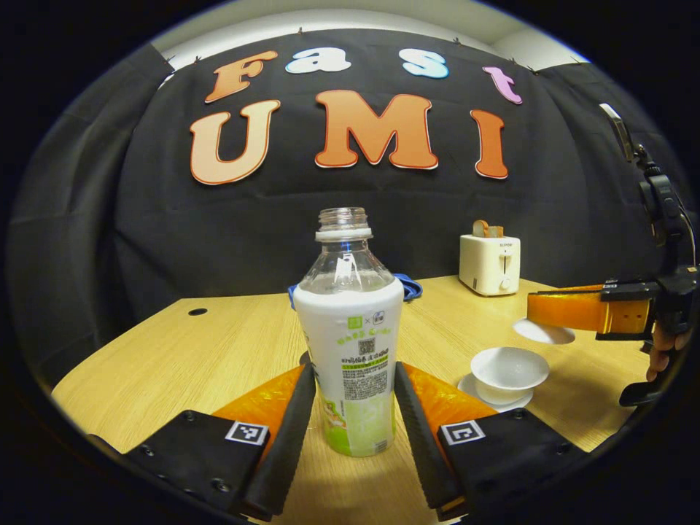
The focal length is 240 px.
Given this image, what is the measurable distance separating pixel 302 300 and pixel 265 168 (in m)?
0.570

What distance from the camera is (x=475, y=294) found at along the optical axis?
1.750ft

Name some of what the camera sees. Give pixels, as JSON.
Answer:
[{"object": "white teacup", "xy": [510, 370]}, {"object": "uncapped clear water bottle", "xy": [349, 343]}, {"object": "white lid", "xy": [544, 332]}]

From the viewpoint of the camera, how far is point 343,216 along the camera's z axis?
0.372 ft

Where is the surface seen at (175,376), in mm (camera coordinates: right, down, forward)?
(-247, 181, 220)

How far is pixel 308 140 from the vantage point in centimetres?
54.2

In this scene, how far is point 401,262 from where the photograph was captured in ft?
2.241

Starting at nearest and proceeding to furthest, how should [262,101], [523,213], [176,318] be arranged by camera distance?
[176,318], [262,101], [523,213]

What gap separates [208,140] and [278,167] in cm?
27.3

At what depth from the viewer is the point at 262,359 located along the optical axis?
0.295 metres

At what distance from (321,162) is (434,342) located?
53.5 centimetres

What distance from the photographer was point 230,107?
1.651ft

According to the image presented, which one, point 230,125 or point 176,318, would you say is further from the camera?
point 230,125

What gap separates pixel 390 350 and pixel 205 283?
0.668 metres

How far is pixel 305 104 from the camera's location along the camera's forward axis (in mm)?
522

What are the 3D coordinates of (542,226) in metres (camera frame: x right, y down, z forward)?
(0.794, -0.174, 0.707)

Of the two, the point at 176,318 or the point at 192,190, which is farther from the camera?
the point at 192,190

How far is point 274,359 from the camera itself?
0.295m
